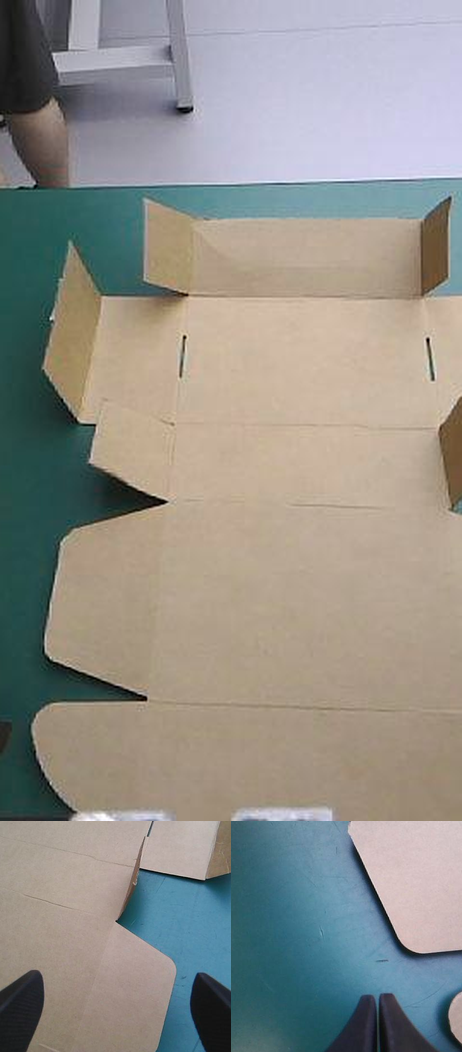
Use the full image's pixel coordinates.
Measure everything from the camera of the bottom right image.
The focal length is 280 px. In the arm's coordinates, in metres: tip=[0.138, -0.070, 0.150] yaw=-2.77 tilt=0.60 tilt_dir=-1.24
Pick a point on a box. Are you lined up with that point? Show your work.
Box: at (461, 882)
Spot straight below the gripper: (374, 1012)
Gap right in the image ≈ 0.072 m
Gap up in the image ≈ 0.099 m
Image right, in the arm's axes = (cos(yaw), sin(yaw)) = (cos(-2.77), sin(-2.77)) = (-0.932, -0.363)
Image up, in the arm's axes = (-sin(yaw), cos(yaw)) = (0.363, -0.932)
Move = gap right * image right + gap up * image up = 0.072 * (-0.932, -0.363) + 0.099 * (0.363, -0.932) = (-0.031, -0.118) m
Target = tip + move = (0.138, -0.070) + (-0.031, -0.118) = (0.107, -0.188) m
Length of the move = sqrt((-0.031)^2 + (-0.118)^2) = 0.122 m
Lined up (within 0.02 m)? 0.122 >= 0.02, so no
